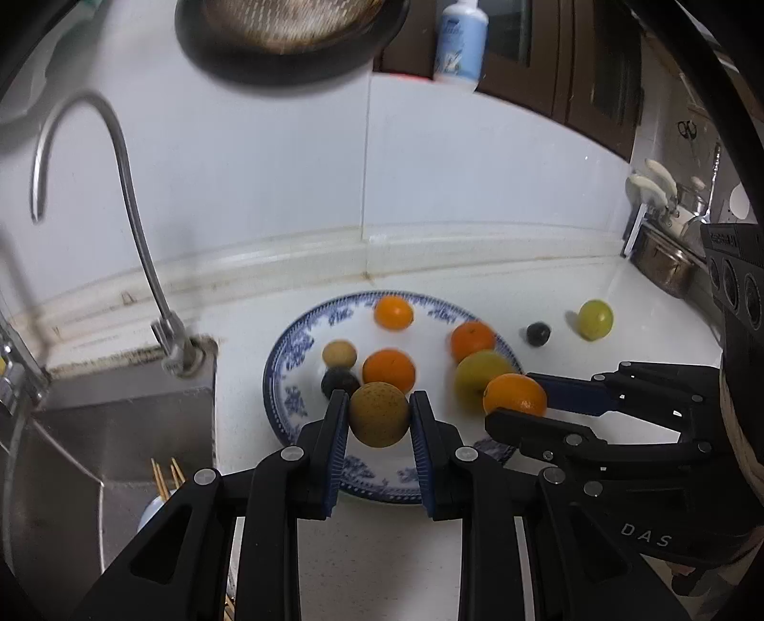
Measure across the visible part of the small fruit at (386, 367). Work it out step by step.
Real span ≈ 3.9 cm
Opposite edges: (364, 362), (415, 375)
Span in the image = √((415 - 364)² + (375 - 362)²) = 53 px
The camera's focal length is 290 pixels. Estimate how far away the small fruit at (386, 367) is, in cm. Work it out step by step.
Distance = focal length · real span / span in the image = 290 · 3.9 / 53 = 21.3 cm
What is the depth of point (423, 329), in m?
0.29
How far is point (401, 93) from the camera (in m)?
0.25
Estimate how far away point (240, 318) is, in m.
0.30
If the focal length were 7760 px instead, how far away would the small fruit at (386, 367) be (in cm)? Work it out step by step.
Distance = focal length · real span / span in the image = 7760 · 3.9 / 53 = 571.0 cm
